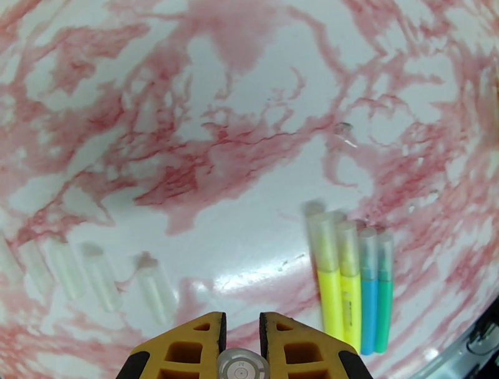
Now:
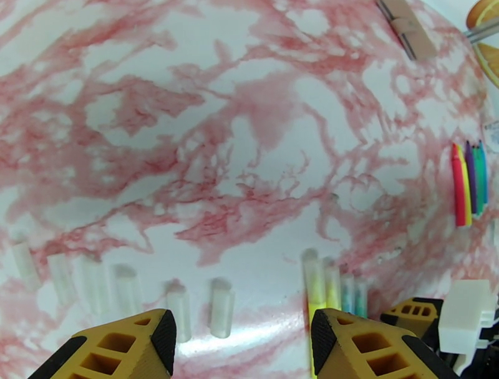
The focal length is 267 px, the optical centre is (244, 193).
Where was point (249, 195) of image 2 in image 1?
[222, 136]
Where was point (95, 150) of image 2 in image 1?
[39, 122]
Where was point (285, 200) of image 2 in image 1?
[274, 137]
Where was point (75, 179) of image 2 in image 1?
[27, 159]
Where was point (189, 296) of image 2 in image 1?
[163, 270]
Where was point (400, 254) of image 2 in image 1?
[437, 199]
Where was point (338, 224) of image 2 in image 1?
[354, 163]
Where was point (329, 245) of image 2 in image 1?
[342, 192]
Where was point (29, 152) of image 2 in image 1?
out of view
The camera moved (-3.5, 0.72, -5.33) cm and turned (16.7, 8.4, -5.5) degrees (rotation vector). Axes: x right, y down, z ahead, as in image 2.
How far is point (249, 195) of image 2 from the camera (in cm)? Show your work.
Same point in image 1: (222, 136)
Lens distortion: small
Corrected for the turn = (222, 136) rotated by (-16.7, -8.4, 5.5) degrees = (184, 211)
Disparity in x = 184 − 249 = -65 px
Pixels from centre = 184 − 244 = -60 px
Depth = (focal length × move right − pixels from centre × move ahead) / disparity = (267 × (-3.5) − (-60) × (-5.33)) / (-65) = (-934.5 − 319.8) / (-65) = -1254.3 / (-65) = 19.3 cm
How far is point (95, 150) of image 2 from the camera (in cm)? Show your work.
Same point in image 1: (39, 122)
Lens distortion: too large to triangulate
Depth by eye ≈ 16.1 cm
